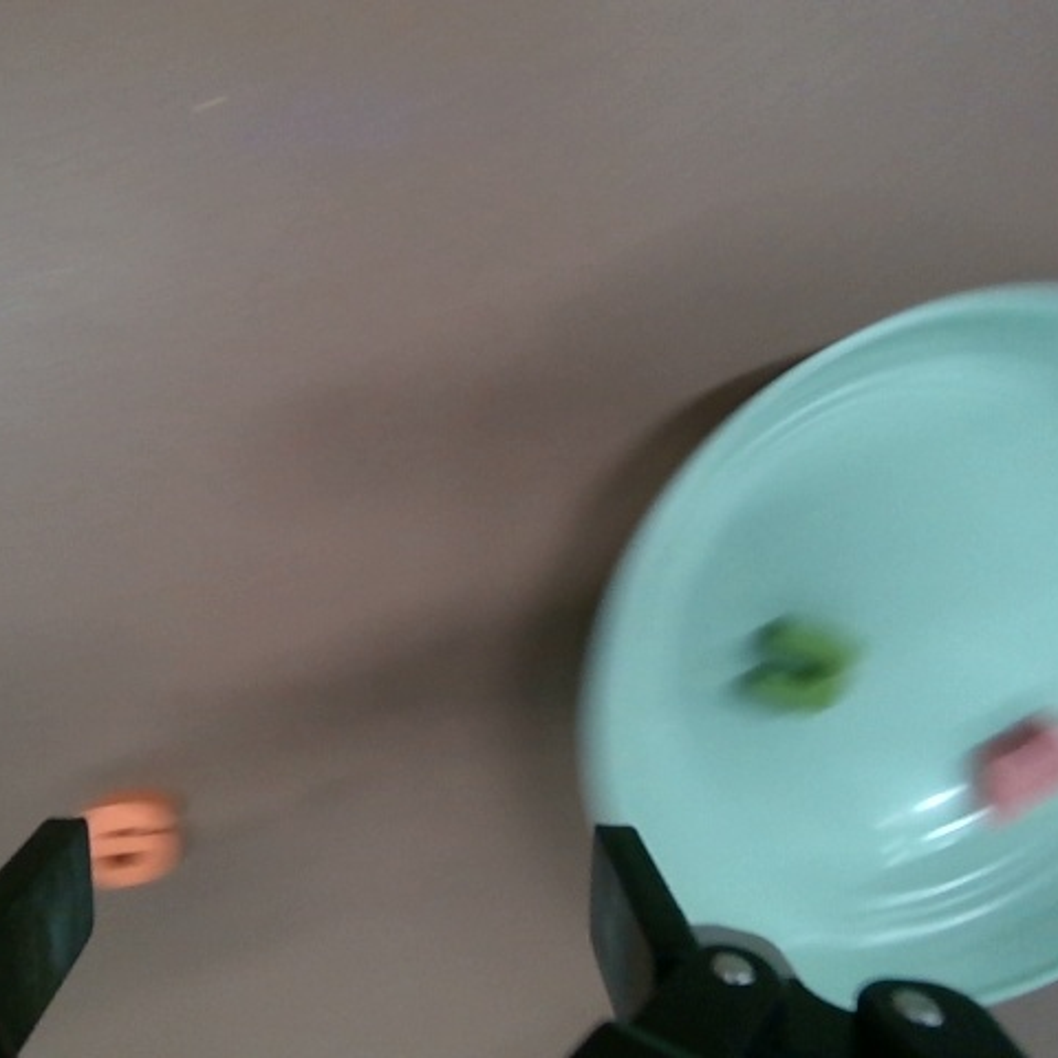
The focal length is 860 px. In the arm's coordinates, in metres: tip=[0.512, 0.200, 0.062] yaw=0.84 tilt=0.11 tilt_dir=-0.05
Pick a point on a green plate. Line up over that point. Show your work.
Green plate: pixel (926, 483)
Going straight down, the gripper lands at: (344, 703)
Offset right in the image ~ 0.152 m
Offset up in the image ~ 0.058 m
Image right, in the arm's axes = (cos(yaw), sin(yaw)) = (cos(0.84), sin(0.84)) = (0.667, 0.745)
Image up, in the arm's axes = (-sin(yaw), cos(yaw)) = (-0.745, 0.667)
Move = offset right * image right + offset up * image up = 0.152 * (0.667, 0.745) + 0.058 * (-0.745, 0.667) = (0.058, 0.152) m
New position = tip + move = (0.512, 0.200) + (0.058, 0.152) = (0.570, 0.352) m
Length of the move = sqrt(0.058**2 + 0.152**2) = 0.163 m
Lined up before moving (within 0.02 m)? 0.163 >= 0.02, so no
